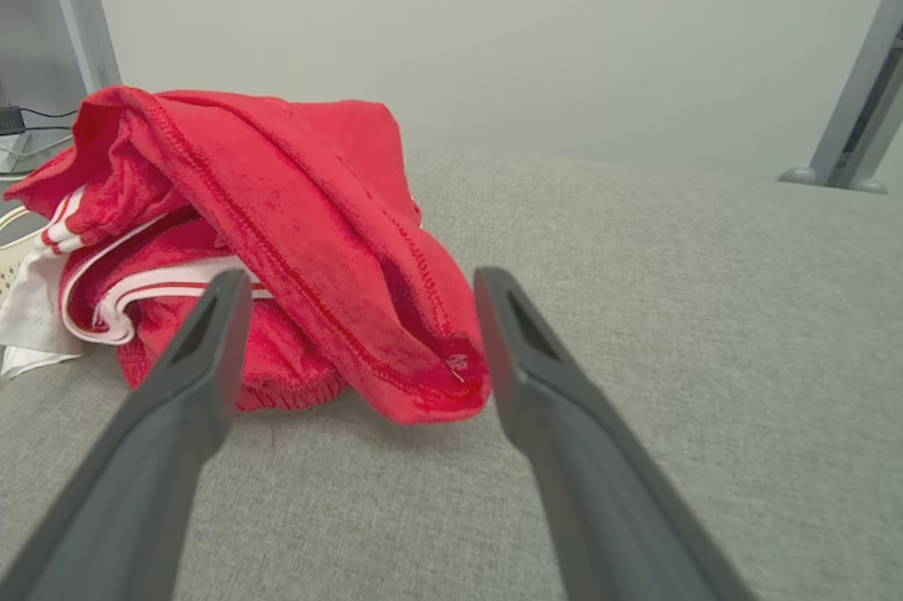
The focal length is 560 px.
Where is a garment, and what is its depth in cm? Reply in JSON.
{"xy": [205, 182], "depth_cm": 20.4}
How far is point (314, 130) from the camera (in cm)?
23.3
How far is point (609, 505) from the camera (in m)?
0.063
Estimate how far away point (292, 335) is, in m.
0.209
